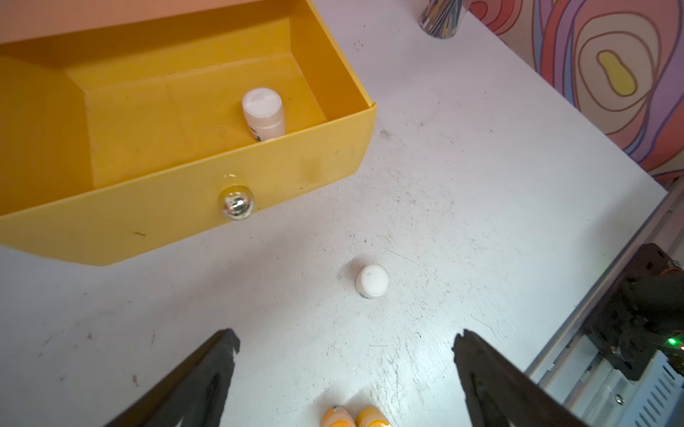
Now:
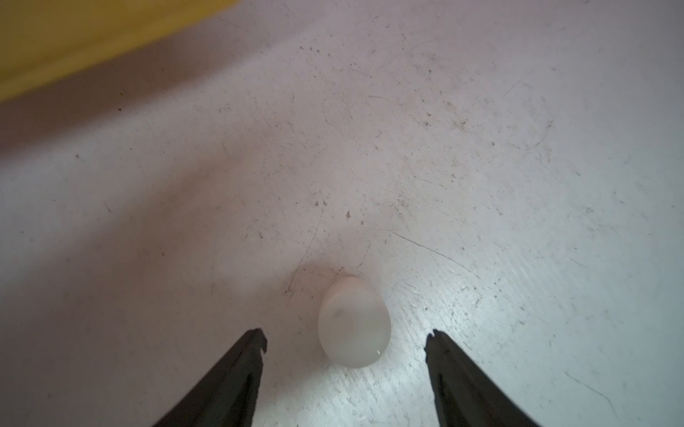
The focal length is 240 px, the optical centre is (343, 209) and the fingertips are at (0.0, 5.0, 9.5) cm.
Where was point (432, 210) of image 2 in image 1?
[403, 239]
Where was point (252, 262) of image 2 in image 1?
[321, 261]
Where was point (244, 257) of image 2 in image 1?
[317, 259]
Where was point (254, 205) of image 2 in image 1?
[321, 236]
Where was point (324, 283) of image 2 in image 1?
[355, 272]
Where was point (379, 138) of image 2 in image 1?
[377, 206]
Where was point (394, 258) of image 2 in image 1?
[387, 261]
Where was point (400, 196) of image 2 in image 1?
[388, 232]
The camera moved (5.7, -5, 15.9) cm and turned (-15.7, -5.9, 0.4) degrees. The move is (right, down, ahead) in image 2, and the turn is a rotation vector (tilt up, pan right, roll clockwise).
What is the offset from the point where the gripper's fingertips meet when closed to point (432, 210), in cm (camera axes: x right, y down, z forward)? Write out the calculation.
Same point in image 1: (403, 239)
Lens distortion: small, but non-square pixels can throw off triangulation
Estimated depth ≈ 14.8 cm
Right of the camera = (x − centre x) × depth ÷ focal length = (432 − 343) × 14.8 ÷ 240 = 5.5 cm
Down from the camera = (y − centre y) × depth ÷ focal length = (210 − 209) × 14.8 ÷ 240 = 0.1 cm
Offset = (right, down, depth) − fingertips = (5.5, 0.1, 14.8) − (0.0, 5.0, 9.5) = (5.5, -4.9, 5.3) cm
Would closing now pinch that exact spot? no
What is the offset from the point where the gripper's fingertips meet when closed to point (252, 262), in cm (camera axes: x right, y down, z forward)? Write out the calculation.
Same point in image 1: (321, 261)
Lens distortion: small
Without the rotation = (321, 261) rotated by (15.7, 5.9, -0.4) degrees = (346, 194)
Disparity in x = 346 − 252 = 94 px
Pixels from centre = 346 − 343 = 3 px
Depth = (focal length × move right − pixels from centre × move ahead) ÷ disparity = (240 × 5.7 − 3 × 15.9) ÷ 94 = (1368 − 47.7) ÷ 94 = 1320.3 ÷ 94 = 14.0 cm
Right of the camera ≈ -5.3 cm
Down from the camera ≈ 2.9 cm
Offset = (right, down, depth) − fingertips = (-5.3, 2.9, 14.0) − (0.0, 5.0, 9.5) = (-5.3, -2.1, 4.5) cm
Would closing now pinch that exact spot? no
